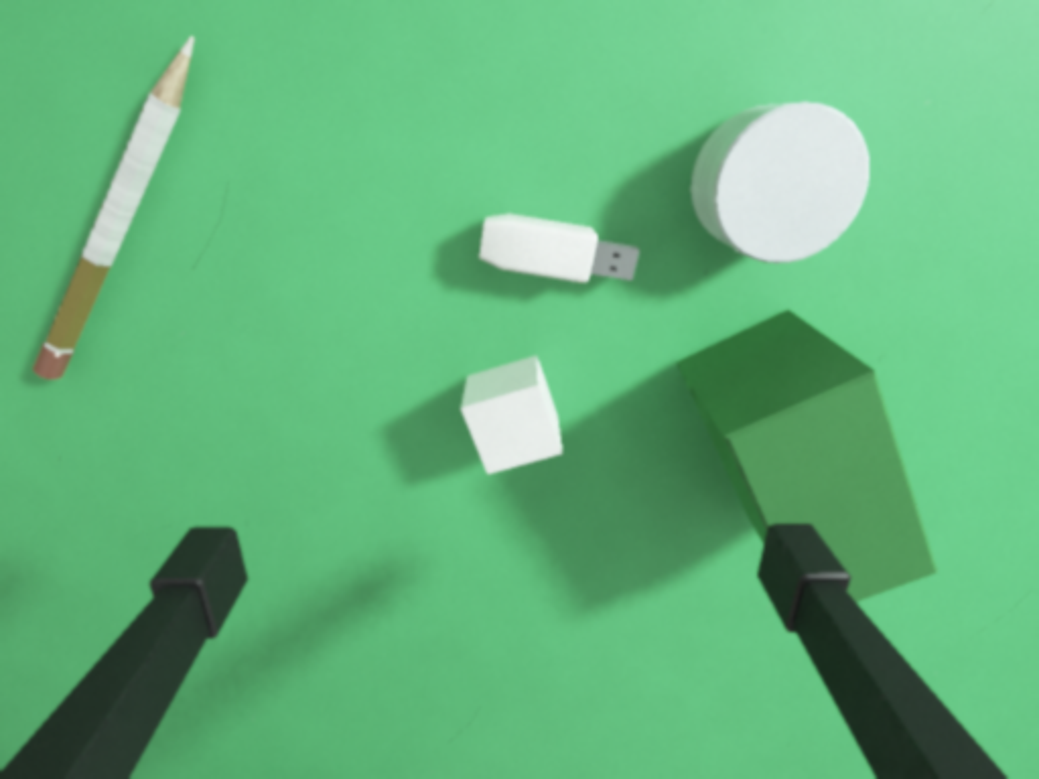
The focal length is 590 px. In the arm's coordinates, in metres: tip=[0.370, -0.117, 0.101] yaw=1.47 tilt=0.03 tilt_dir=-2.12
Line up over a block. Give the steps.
Block: pixel (512, 414)
Spot straight below the gripper: (509, 428)
Gap right in the picture ≈ 0.001 m
Gap up in the picture ≈ 0.004 m
Picture right, in the arm's axes = (cos(yaw), sin(yaw)) = (cos(1.47), sin(1.47)) = (0.101, 0.995)
Picture up, in the arm's axes = (-sin(yaw), cos(yaw)) = (-0.995, 0.101)
Move = gap right × picture right + gap up × picture up = 0.001 × (0.101, 0.995) + 0.004 × (-0.995, 0.101) = (-0.004, 0.001) m
Goal = tip + move = (0.370, -0.117) + (-0.004, 0.001) = (0.366, -0.116) m
Length of the move = √((-0.004)² + 0.001²) = 0.004 m
Lined up already (within 0.02 m)? 0.004 < 0.02, so yes
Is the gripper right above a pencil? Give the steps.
Pencil: pixel (114, 216)
Spot straight below the gripper: (509, 428)
Gap right in the picture ≈ -0.102 m
Gap up in the picture ≈ 0.053 m
Picture right, in the arm's axes = (cos(yaw), sin(yaw)) = (cos(1.47), sin(1.47)) = (0.101, 0.995)
Picture up, in the arm's axes = (-sin(yaw), cos(yaw)) = (-0.995, 0.101)
Move = gap right × picture right + gap up × picture up = -0.102 × (0.101, 0.995) + 0.053 × (-0.995, 0.101) = (-0.063, -0.096) m
Goal = tip + move = (0.370, -0.117) + (-0.063, -0.096) = (0.307, -0.213) m
Length of the move = √((-0.063)² + (-0.096)²) = 0.115 m
Lined up (within 0.02 m)? 0.115 ≥ 0.02, so no
